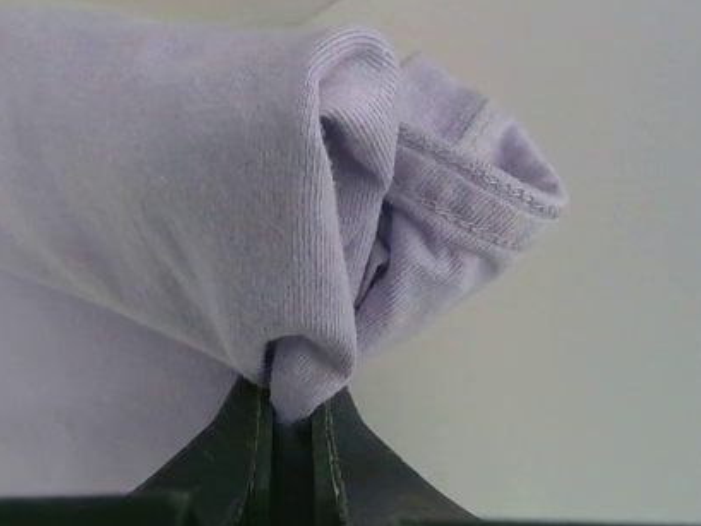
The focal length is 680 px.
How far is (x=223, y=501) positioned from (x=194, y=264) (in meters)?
0.051

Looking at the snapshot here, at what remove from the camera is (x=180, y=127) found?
4.31 inches

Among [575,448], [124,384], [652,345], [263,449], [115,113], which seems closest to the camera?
[263,449]

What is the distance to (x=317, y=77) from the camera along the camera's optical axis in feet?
0.321

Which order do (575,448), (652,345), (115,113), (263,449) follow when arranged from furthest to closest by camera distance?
(575,448)
(652,345)
(115,113)
(263,449)

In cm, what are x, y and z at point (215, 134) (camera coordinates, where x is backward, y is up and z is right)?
(-10.5, 2.0, -2.1)

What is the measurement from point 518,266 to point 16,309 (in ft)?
0.970

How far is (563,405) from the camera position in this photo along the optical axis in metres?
0.388

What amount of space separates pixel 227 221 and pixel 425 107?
0.039m

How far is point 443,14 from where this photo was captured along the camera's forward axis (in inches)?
16.53

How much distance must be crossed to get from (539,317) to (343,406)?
0.303 meters

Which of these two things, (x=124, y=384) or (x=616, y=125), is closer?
(x=124, y=384)

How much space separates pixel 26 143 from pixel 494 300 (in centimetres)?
32.0

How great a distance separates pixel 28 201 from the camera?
0.140 m

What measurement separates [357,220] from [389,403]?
1.229 feet

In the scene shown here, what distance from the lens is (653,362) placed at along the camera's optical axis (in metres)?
0.354

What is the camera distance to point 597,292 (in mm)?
371

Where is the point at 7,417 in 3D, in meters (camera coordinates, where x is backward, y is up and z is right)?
(-0.175, -0.042, -0.093)

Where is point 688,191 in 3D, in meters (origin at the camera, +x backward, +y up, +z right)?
(-0.338, 0.034, 0.162)

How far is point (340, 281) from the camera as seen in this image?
104mm

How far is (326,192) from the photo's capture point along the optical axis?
10.0 cm

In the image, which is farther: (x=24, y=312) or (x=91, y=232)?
(x=24, y=312)

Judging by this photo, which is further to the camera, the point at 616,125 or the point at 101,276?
the point at 616,125
